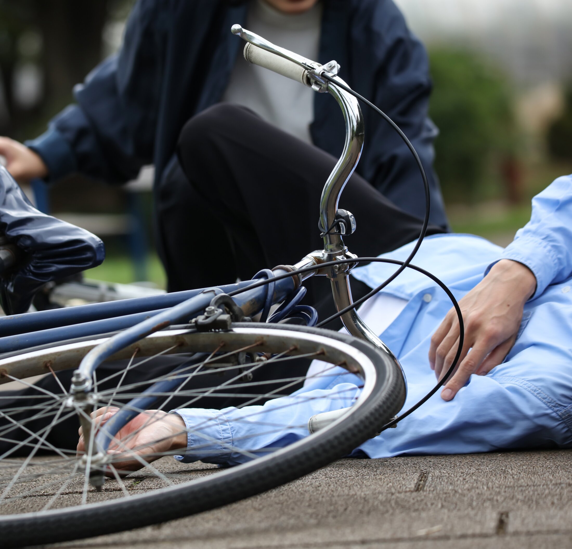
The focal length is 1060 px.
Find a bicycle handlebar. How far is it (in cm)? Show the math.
Position in the image: (338, 173)
Endpoints: (293, 52), (398, 363)
Size in the image = sqrt((398 - 293)**2 + (363 - 52)**2) = 328 px
Actual size ~ 48.3 cm
Distance = focal length * actual size / size in the image = 1060 * 48.3 / 328 = 156.1 cm
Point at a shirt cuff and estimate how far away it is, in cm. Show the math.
Position in the image: (532, 260)
Endpoints: (509, 243), (553, 276)
Size in the image = sqrt((553 - 509)**2 + (276 - 243)**2) = 55 px
Actual size ~ 8.8 cm
Distance = focal length * actual size / size in the image = 1060 * 8.8 / 55 = 169.6 cm
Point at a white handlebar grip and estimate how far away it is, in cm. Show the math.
Position in the image: (275, 64)
Endpoints: (244, 49), (311, 84)
Size in the image = sqrt((311 - 244)**2 + (84 - 49)**2) = 76 px
Actual size ~ 11.1 cm
Distance = focal length * actual size / size in the image = 1060 * 11.1 / 76 = 154.8 cm
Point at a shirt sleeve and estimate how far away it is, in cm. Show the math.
Position in the image: (258, 424)
Endpoints: (176, 457), (358, 395)
Size in the image = sqrt((358 - 176)**2 + (457 - 395)**2) = 192 px
Actual size ~ 28.7 cm
Distance = focal length * actual size / size in the image = 1060 * 28.7 / 192 = 158.4 cm
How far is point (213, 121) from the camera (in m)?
2.041
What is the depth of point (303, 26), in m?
2.679
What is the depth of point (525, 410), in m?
1.595
